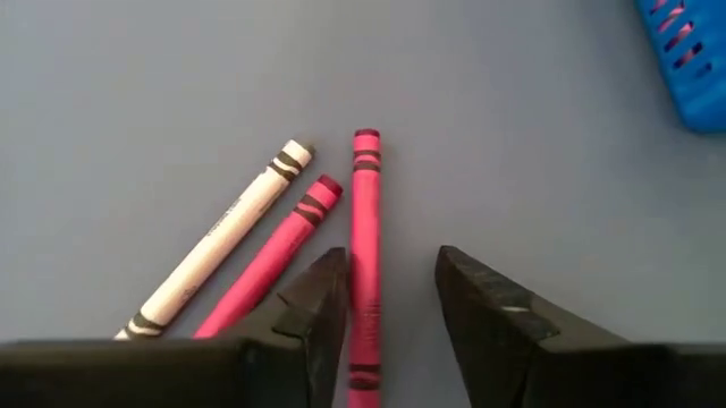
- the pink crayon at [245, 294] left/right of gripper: Left.
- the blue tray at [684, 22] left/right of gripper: Right.
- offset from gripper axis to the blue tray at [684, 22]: Right 87 mm and up 68 mm.
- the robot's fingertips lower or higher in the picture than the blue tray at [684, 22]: Lower.
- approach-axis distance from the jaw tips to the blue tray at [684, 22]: 26 mm.
